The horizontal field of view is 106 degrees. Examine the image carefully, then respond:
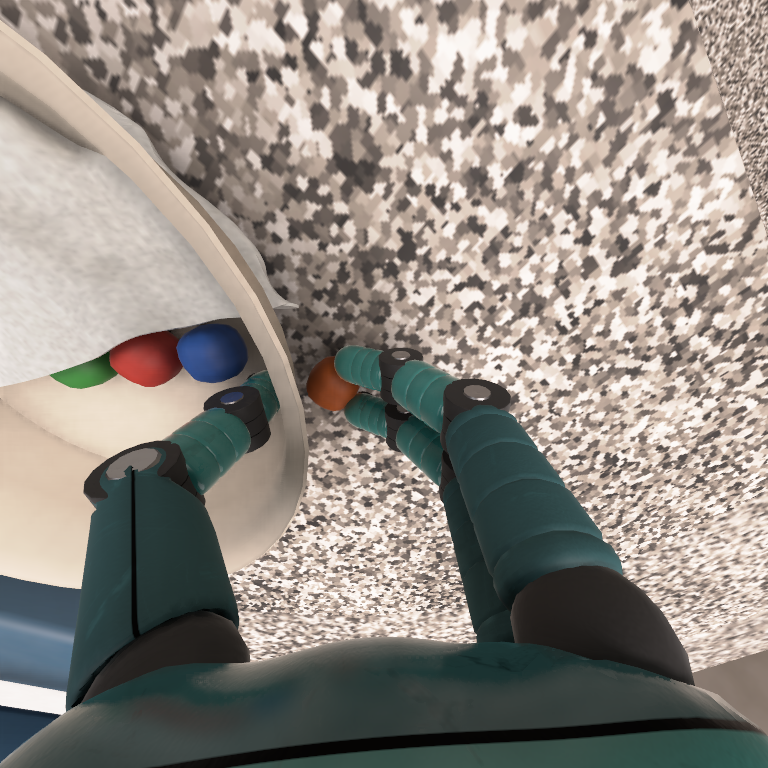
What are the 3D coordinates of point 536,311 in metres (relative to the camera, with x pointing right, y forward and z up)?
(0.071, 0.135, 0.034)

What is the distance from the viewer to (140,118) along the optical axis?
0.318 feet

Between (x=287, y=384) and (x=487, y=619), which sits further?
(x=287, y=384)

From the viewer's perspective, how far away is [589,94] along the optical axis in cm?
9.8

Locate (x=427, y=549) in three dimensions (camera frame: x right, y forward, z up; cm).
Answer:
(3.4, 22.3, -12.8)

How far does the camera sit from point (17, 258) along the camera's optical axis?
0.280ft

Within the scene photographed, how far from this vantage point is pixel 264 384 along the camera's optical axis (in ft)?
0.371

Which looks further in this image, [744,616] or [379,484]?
[744,616]

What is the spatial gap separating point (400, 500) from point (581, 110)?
8.11 inches

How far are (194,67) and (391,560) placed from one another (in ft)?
0.933

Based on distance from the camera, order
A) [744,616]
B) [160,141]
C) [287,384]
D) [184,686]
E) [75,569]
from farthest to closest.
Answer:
[744,616]
[75,569]
[160,141]
[287,384]
[184,686]

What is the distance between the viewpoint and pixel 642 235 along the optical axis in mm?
121

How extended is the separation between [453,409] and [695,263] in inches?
5.63

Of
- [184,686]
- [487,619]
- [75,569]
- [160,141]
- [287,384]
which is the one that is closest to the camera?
[184,686]

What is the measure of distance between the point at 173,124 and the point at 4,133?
42mm

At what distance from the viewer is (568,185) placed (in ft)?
0.364

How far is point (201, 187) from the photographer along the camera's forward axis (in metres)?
0.107

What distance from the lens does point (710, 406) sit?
0.545ft

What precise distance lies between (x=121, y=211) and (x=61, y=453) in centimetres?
14.0

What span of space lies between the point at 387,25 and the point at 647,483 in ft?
0.898

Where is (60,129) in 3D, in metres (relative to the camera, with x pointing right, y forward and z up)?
(-0.092, 0.082, 0.073)

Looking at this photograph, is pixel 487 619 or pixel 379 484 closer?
pixel 487 619

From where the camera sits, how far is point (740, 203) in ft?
0.381
